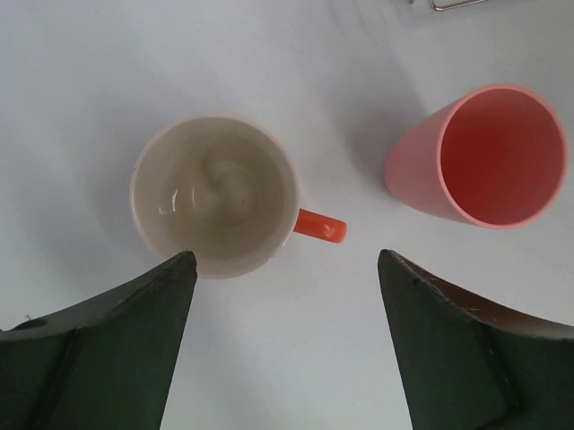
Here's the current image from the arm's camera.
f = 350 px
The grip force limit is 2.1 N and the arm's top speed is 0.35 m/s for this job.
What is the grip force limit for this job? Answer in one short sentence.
The grip force limit is 2.1 N.
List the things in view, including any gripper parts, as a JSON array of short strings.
["mug with an orange handle", "pink cup", "piece of metal at the top edge", "two black gripper fingers", "pale table surface"]
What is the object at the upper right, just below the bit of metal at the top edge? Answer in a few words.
A pink cup
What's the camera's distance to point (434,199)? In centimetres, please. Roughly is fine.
About 20 centimeters.
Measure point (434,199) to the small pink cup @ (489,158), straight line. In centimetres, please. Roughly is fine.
About 7 centimeters.
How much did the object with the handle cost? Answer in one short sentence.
I can't tell its price from a photo.
